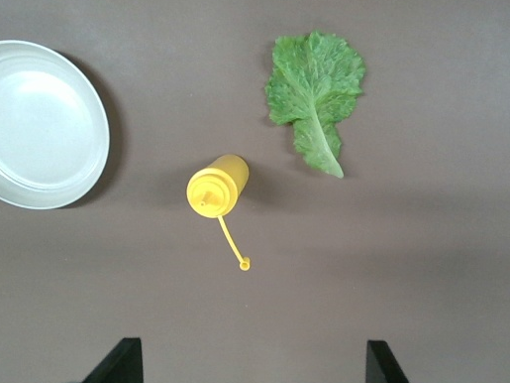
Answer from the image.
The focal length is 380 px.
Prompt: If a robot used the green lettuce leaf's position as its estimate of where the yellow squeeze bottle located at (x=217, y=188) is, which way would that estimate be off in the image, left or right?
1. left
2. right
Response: 2.

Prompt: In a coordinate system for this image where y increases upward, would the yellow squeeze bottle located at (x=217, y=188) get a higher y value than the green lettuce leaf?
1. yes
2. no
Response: 2.

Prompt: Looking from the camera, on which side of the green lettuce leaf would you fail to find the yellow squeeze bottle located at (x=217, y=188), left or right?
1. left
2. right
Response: 2.

